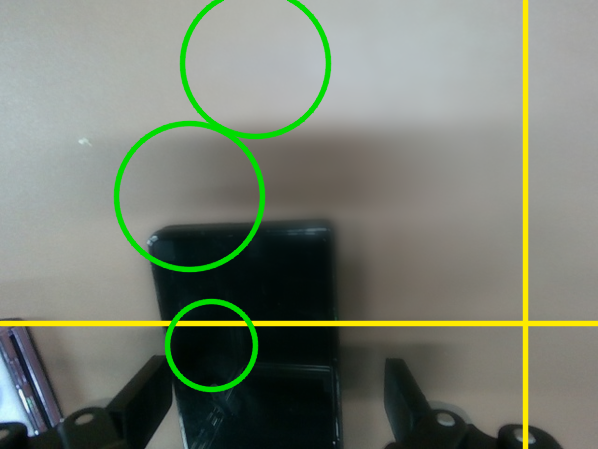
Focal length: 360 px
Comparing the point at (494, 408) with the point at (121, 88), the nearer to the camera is the point at (121, 88).
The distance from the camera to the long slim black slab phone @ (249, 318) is one hundred thirty-seven millimetres.
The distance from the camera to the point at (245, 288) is one hundred thirty-three millimetres.
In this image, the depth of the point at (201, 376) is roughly one hundred forty-six millimetres.
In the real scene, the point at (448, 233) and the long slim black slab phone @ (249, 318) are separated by eighty millimetres, point to point.
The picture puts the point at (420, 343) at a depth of one hundred forty-six millimetres.
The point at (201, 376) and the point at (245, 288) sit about forty-five millimetres from each other.
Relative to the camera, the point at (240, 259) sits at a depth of one hundred thirty millimetres.
